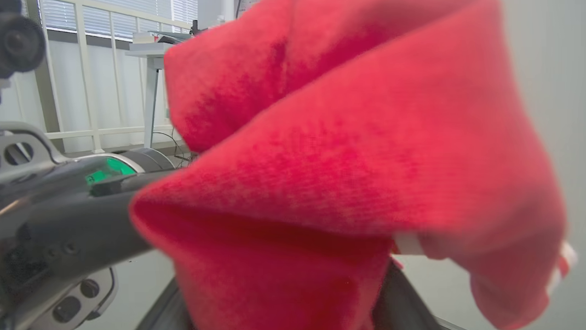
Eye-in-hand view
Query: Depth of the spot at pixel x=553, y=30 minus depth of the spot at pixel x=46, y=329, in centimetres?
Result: 38.0
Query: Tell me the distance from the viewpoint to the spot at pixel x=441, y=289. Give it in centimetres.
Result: 68.1
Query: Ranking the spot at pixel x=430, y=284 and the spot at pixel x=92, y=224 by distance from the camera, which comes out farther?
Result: spot at pixel x=430, y=284
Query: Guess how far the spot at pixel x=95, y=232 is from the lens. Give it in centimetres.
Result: 8.3
